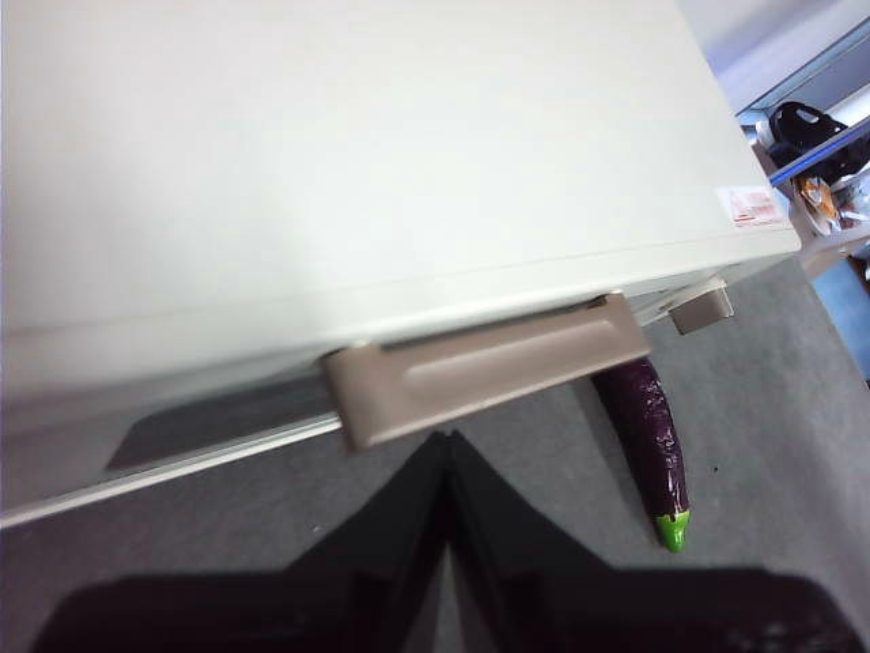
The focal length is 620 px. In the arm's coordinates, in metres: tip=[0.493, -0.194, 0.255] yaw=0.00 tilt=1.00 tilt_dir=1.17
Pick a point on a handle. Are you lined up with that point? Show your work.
Handle: at (397, 391)
Where the gripper would land if lowered vertically: (389, 506)
Offset right in the image ≈ 0.007 m
Offset up in the image ≈ 0.036 m
Image right, in the arm's axes = (cos(yaw), sin(yaw)) = (cos(0.00), sin(0.00)) = (1.000, 0.000)
Image up, in the arm's axes = (-sin(yaw), cos(yaw)) = (0.000, 1.000)
Move = offset right * image right + offset up * image up = 0.007 * (1.000, 0.000) + 0.036 * (0.000, 1.000) = (0.007, 0.036) m
New position = tip + move = (0.493, -0.194) + (0.007, 0.036) = (0.500, -0.158) m
Distance to move = sqrt(0.007^2 + 0.036^2) = 0.037 m
Lined up (within 0.02 m)? 0.037 >= 0.02, so no
